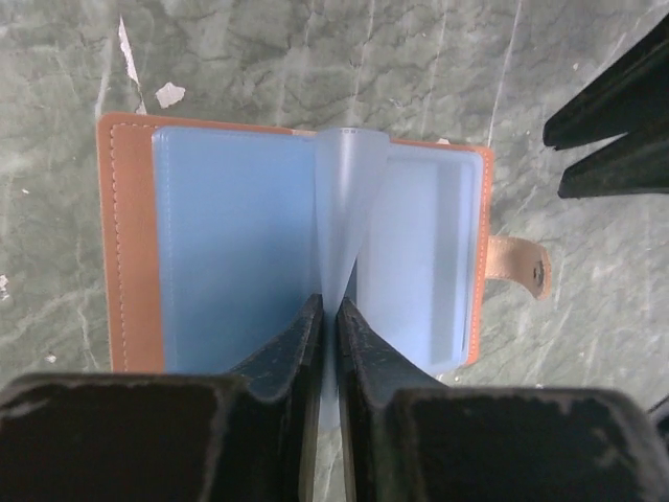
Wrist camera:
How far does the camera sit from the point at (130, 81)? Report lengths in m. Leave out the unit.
0.122
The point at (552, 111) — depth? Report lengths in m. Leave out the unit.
0.208
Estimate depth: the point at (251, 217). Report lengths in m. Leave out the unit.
0.132
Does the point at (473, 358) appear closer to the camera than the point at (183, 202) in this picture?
No
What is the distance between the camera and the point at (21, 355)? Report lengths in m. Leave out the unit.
0.120
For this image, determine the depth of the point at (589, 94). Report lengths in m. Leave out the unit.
0.130
